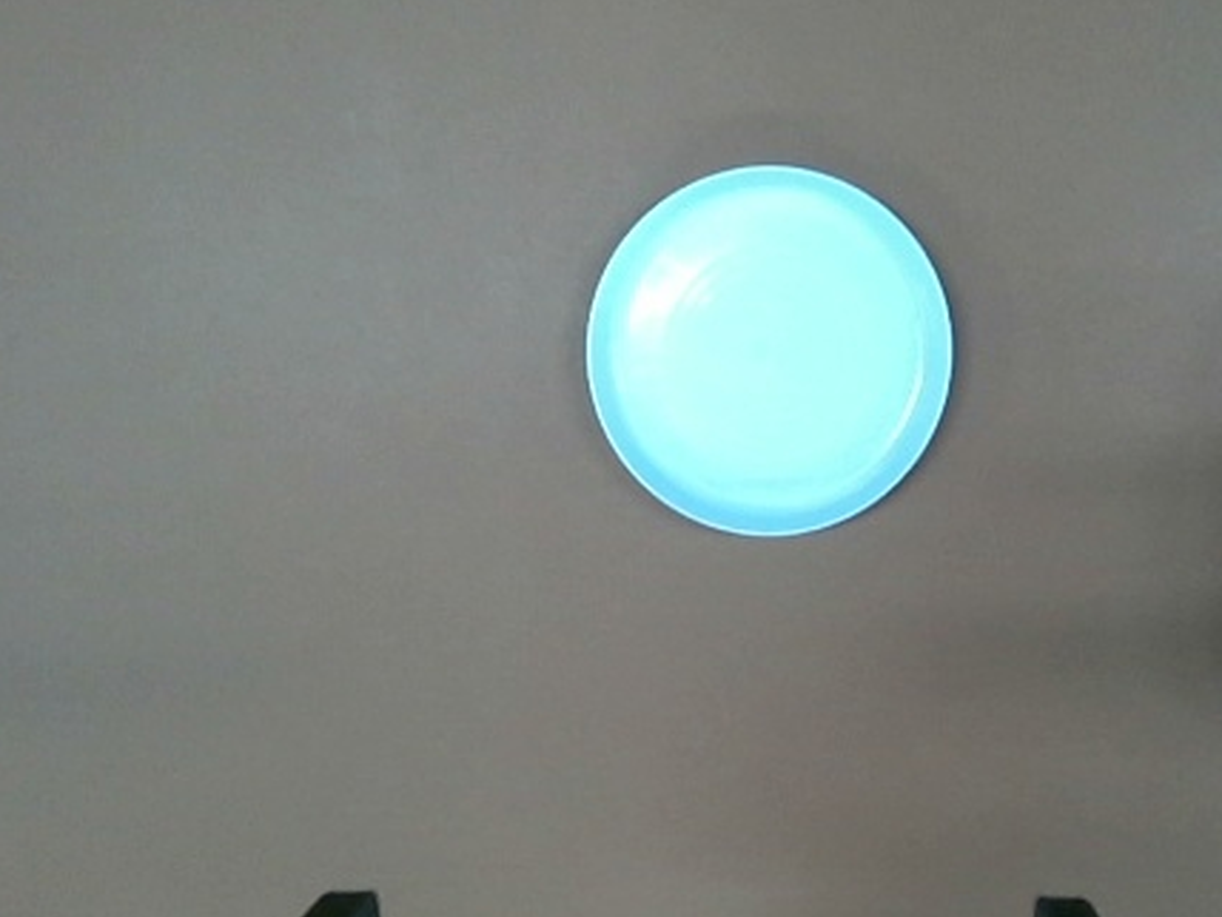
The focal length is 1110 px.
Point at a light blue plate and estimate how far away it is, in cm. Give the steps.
Pixel: (770, 317)
Edge pixels: (769, 166), (769, 533)
Apparent size = 533 - 166 = 367 px
Real size ~ 18.4 cm
Depth = focal length * real size / apparent size = 1110 * 18.4 / 367 = 55.7 cm
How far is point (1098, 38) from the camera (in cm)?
54.2
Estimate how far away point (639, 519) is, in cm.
59.4
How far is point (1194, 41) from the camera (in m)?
0.54
